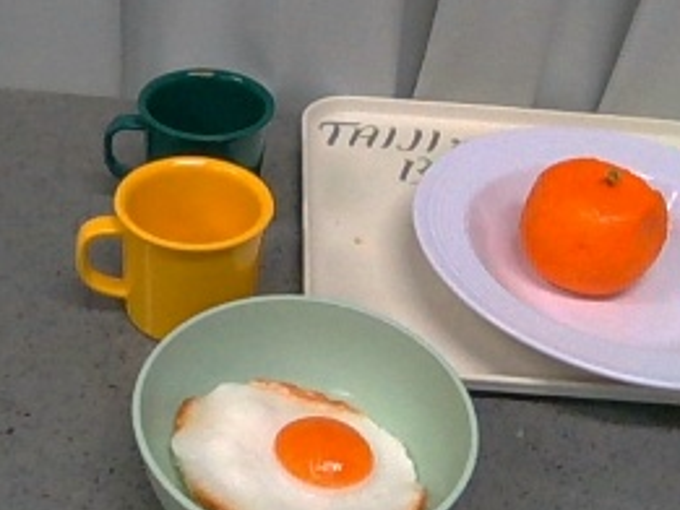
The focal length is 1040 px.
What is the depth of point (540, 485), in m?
0.460
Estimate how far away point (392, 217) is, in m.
0.627
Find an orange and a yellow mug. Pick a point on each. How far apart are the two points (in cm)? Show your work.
Orange: at (592, 219), depth ~ 53.2 cm
Yellow mug: at (191, 214), depth ~ 54.1 cm
Gap across the image ~ 20.6 cm
Depth gap = 54.1 - 53.2 = 0.9 cm
Total distance = sqrt(gap across the image**2 + depth gap**2) = sqrt(20.6**2 + 0.9**2) = 20.6 cm
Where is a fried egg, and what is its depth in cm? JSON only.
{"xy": [280, 459], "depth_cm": 42.7}
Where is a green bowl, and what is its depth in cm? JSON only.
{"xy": [324, 344], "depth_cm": 46.6}
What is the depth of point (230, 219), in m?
0.535
